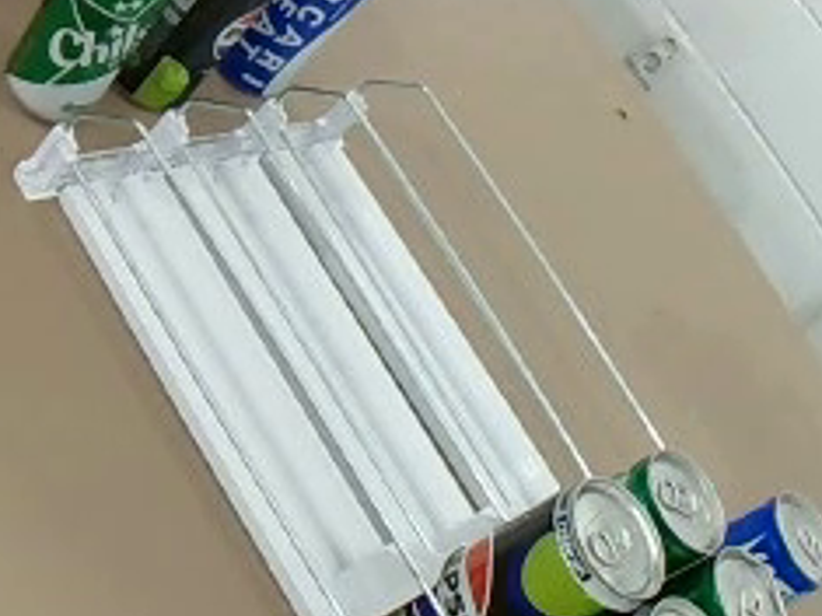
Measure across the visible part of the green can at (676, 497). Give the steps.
Actual size ≈ 5.1 cm
Opposite edges: (655, 453), (705, 557)
Size in the image = √((705 − 655)² + (557 − 453)²) = 115 px
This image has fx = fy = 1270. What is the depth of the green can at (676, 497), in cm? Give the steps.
Distance from the camera = focal length × actual size / size in the image = 1270 × 5.1 / 115 = 56.3 cm
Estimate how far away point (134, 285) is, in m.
0.591
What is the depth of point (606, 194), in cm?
95.7
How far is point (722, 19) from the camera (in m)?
2.018
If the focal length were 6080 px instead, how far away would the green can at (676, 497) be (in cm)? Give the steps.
Distance from the camera = focal length × actual size / size in the image = 6080 × 5.1 / 115 = 269.6 cm
